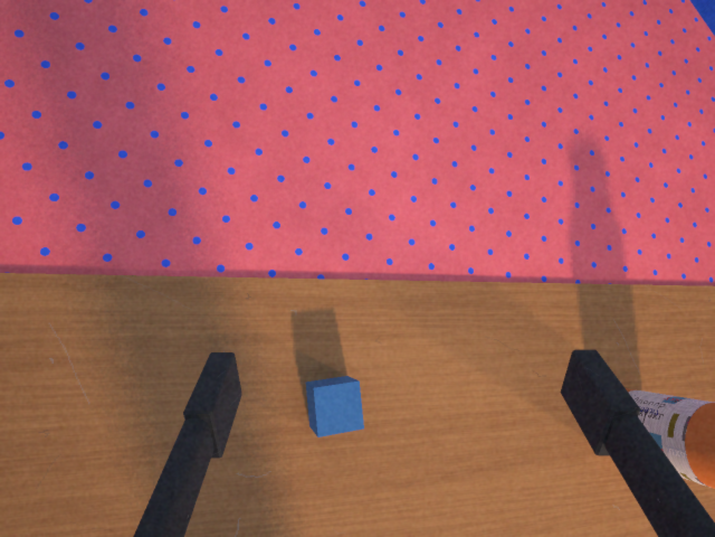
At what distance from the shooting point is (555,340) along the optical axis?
0.30 metres

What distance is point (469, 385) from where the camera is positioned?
0.902 ft

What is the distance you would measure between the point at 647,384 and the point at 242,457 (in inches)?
11.12

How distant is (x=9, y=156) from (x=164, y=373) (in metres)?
0.14

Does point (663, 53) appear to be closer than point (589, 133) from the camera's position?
No

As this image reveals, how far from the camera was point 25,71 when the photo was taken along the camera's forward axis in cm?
23.0

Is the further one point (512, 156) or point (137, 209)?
point (512, 156)

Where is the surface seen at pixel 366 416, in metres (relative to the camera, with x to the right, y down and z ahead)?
(0.006, 0.086, 0.254)

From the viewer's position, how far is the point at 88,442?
8.45 inches

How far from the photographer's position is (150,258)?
0.23 meters

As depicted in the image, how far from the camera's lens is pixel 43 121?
0.753ft

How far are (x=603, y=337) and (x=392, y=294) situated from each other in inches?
6.34

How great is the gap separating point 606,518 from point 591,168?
245mm

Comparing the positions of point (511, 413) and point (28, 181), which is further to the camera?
point (511, 413)

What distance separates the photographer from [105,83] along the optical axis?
0.788 feet

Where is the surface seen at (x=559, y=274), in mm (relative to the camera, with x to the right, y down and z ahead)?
(143, 4, 308)

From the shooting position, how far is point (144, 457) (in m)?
0.22
